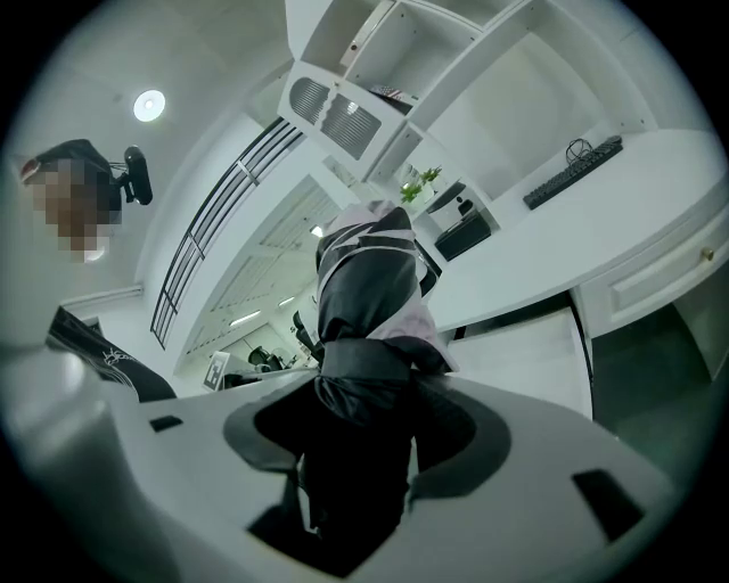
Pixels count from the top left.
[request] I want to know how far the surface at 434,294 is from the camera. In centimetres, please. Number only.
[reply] 56.2
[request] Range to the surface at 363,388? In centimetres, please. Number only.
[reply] 8.2
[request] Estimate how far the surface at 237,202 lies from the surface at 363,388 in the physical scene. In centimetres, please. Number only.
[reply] 306.3
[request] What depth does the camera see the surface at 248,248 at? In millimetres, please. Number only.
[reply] 2192
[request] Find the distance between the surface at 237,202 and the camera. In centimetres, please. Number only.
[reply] 207.6
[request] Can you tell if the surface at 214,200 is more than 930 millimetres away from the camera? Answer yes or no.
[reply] Yes.
